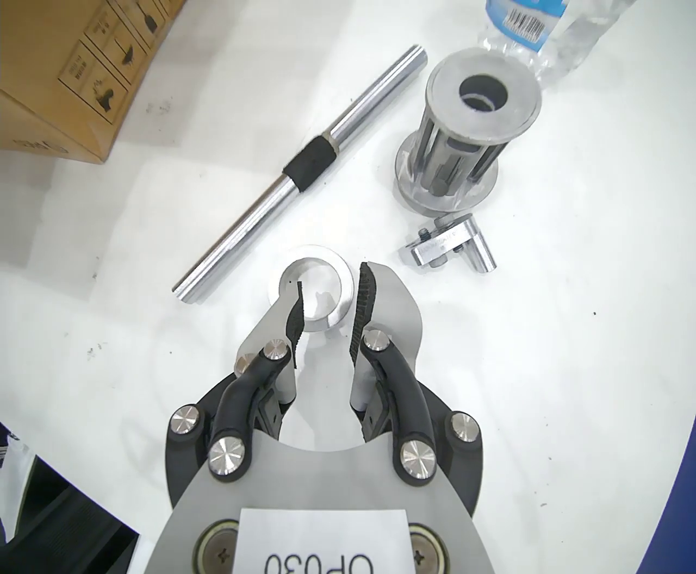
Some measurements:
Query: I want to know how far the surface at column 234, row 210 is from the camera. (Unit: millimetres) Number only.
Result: 175
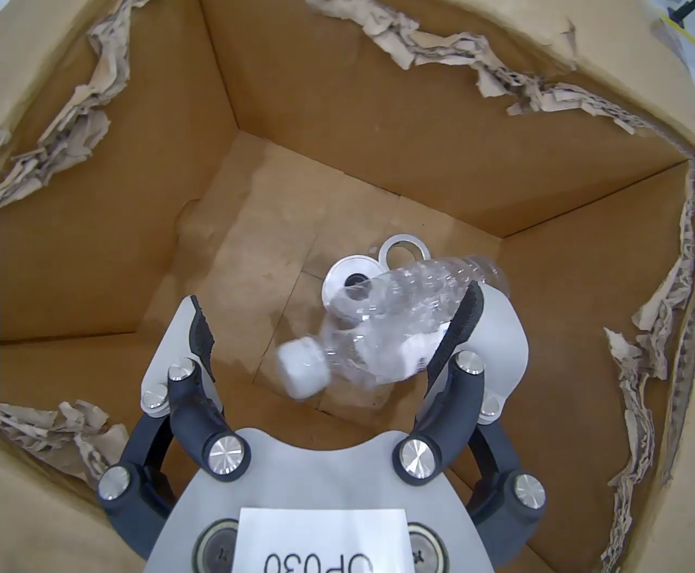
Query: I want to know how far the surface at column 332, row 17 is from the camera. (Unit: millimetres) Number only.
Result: 127
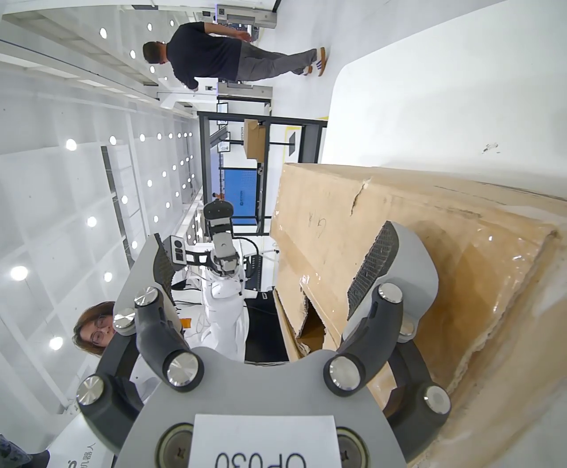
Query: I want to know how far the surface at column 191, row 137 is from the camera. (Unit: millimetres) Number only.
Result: 6505
